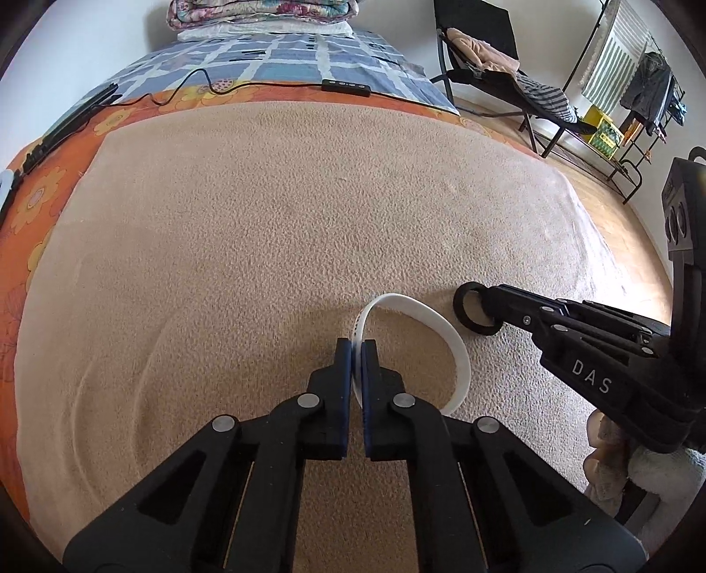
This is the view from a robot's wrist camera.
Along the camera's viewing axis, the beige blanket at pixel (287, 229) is 15.6 centimeters out.
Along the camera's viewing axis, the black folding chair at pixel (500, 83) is 57.1 centimeters out.
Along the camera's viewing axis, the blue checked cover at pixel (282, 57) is 44.4 centimeters out.
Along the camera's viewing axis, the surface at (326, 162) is 19.4 centimeters out.
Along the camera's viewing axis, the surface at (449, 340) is 14.0 centimeters out.
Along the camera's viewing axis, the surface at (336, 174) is 18.9 centimeters out.
